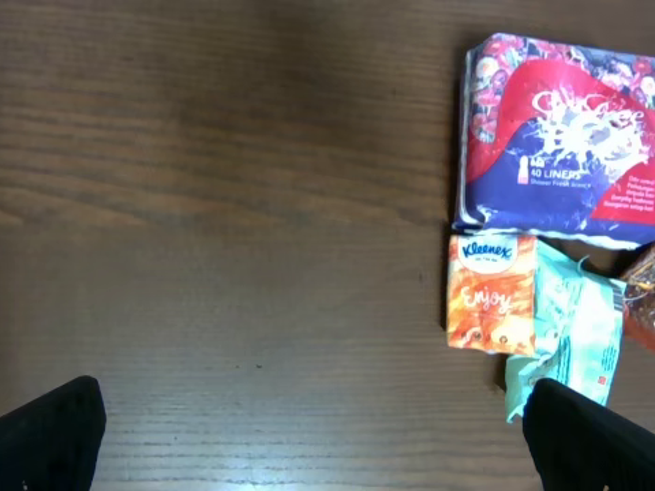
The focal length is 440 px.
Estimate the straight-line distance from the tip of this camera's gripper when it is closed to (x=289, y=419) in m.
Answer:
0.207

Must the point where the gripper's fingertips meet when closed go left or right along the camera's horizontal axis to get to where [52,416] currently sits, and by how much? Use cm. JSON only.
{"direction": "left", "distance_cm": 4.5}

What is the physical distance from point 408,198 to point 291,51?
0.428 ft

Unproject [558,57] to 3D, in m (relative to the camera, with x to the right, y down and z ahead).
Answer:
(0.143, -0.116, 0.278)

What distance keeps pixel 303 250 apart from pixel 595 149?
0.623 feet

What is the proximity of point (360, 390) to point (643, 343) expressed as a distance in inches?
7.88

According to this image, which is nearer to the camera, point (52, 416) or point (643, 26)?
point (52, 416)

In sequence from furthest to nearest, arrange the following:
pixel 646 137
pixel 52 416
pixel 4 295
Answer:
pixel 646 137
pixel 4 295
pixel 52 416

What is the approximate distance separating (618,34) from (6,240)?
1.534 ft

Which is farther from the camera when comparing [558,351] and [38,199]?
[558,351]

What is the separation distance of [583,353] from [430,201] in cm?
14.0

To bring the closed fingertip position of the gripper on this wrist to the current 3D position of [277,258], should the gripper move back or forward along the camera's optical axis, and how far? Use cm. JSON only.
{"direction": "forward", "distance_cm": 19.7}

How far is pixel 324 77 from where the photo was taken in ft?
1.012

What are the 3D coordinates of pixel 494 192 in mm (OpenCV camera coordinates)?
(100, -31, 268)

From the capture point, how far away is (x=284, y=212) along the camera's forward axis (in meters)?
0.295

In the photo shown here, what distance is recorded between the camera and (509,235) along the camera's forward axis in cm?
28.3

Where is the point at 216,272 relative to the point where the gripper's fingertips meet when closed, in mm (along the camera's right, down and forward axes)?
(-68, -17, 189)

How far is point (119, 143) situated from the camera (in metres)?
0.279

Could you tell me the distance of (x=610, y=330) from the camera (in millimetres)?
294

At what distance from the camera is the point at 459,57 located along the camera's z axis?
0.329 meters

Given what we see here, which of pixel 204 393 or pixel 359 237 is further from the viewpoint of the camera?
pixel 359 237

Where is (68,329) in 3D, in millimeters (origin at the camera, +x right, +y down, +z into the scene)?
(-159, 51, 265)

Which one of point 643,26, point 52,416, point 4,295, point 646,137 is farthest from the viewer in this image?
point 643,26

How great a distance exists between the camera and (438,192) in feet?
1.041

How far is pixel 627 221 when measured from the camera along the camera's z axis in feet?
0.915

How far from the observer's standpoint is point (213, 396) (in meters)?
0.277
